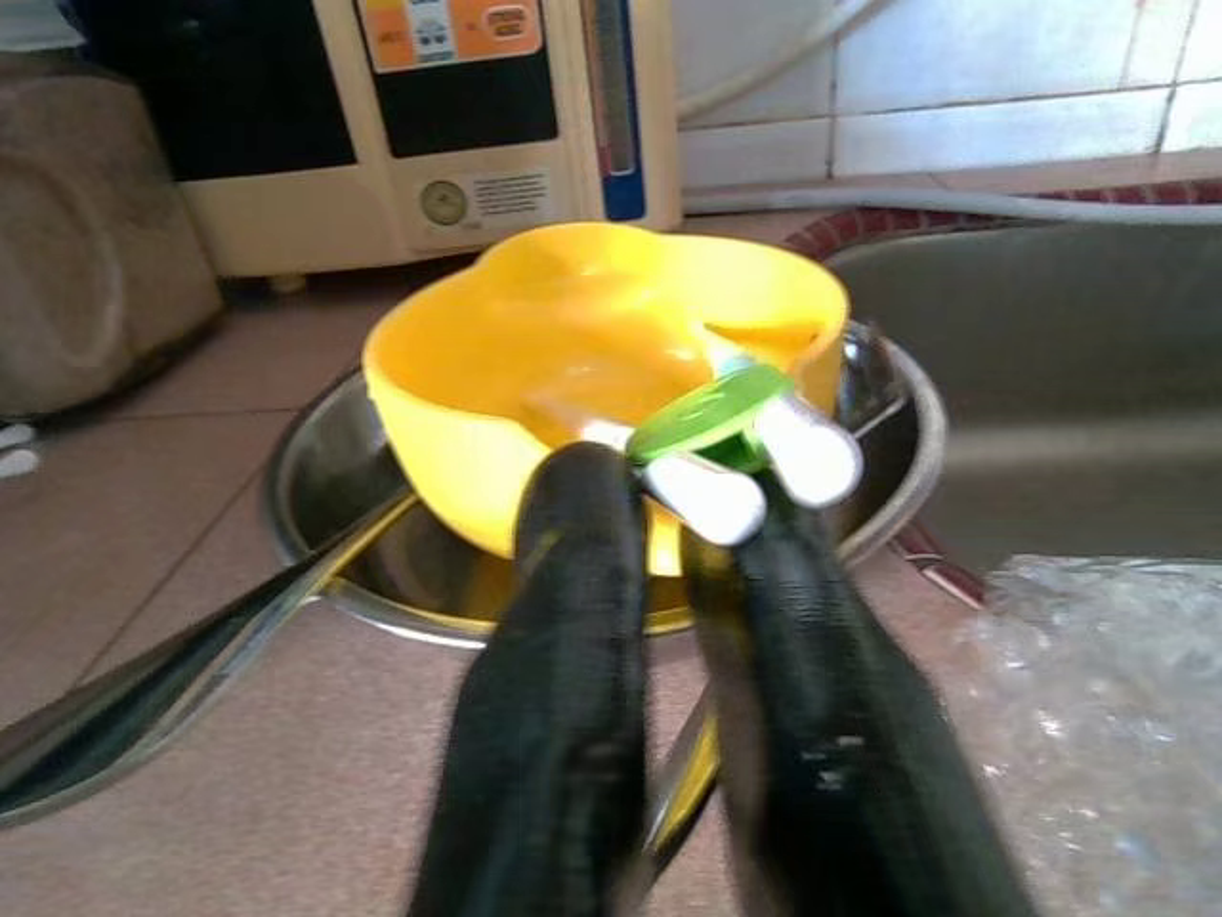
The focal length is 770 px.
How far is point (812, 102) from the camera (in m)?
0.457
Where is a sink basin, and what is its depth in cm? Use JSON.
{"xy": [1066, 342], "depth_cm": 42.3}
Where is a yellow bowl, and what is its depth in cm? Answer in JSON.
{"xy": [587, 314], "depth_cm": 23.2}
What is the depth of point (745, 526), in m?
0.079
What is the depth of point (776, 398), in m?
0.090
